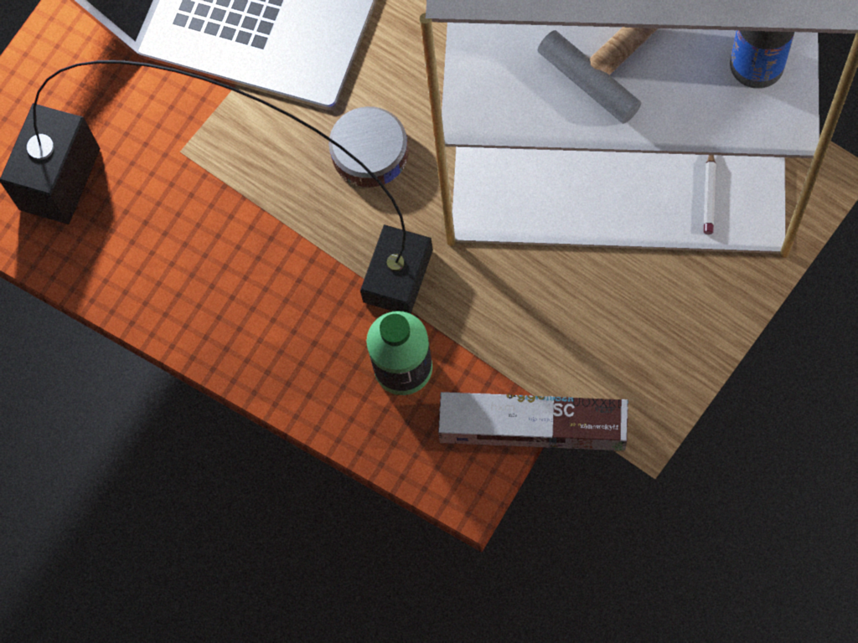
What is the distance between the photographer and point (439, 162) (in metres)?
1.754

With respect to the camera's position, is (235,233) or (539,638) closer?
(235,233)

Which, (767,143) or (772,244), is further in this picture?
(772,244)

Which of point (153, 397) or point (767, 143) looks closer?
point (767, 143)

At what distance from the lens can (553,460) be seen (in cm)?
262.4

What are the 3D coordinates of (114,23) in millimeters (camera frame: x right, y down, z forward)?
(-349, -331, 2011)

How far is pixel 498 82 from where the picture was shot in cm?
174.1

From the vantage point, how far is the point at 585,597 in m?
2.556

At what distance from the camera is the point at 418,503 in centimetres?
186.7

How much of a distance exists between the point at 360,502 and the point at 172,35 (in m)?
0.839

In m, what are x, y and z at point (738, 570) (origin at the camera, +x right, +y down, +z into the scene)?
(0.436, 0.351, 2.556)

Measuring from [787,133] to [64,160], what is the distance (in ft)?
2.480

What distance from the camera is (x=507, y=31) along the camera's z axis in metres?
1.759

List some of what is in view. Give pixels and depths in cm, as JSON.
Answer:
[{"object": "box", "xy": [533, 421], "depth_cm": 184.7}, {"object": "can", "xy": [369, 145], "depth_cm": 196.4}]

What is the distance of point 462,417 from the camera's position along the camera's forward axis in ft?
6.078

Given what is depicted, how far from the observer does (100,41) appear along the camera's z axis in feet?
6.775

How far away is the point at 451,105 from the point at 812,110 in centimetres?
34.2

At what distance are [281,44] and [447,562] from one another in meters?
0.873
